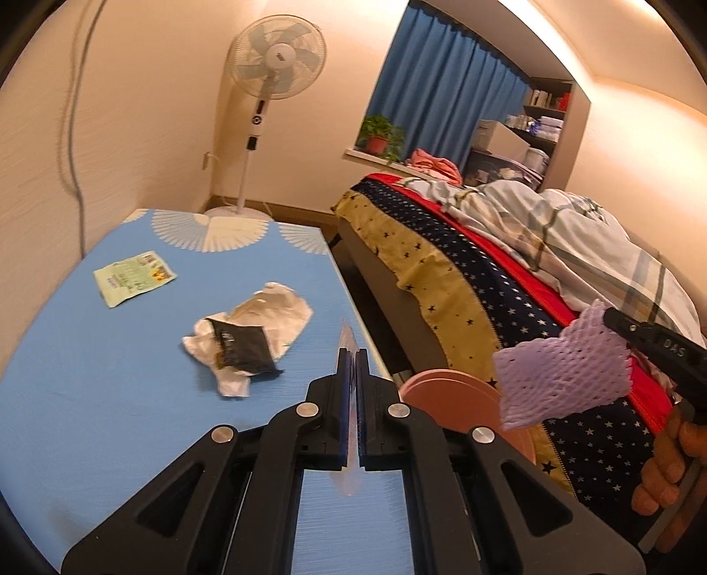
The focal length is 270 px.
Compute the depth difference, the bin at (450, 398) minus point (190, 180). -469mm
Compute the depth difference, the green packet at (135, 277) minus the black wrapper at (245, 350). 49mm
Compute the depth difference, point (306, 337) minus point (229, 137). -894mm
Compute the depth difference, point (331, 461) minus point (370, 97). -1249mm
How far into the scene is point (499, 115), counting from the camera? 2129mm
